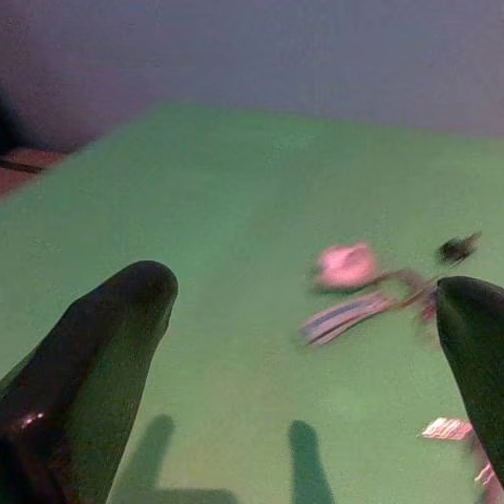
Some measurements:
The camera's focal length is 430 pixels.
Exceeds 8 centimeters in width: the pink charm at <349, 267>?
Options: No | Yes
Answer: No
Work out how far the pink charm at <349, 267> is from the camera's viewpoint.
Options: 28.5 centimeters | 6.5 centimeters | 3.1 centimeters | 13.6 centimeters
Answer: 28.5 centimeters
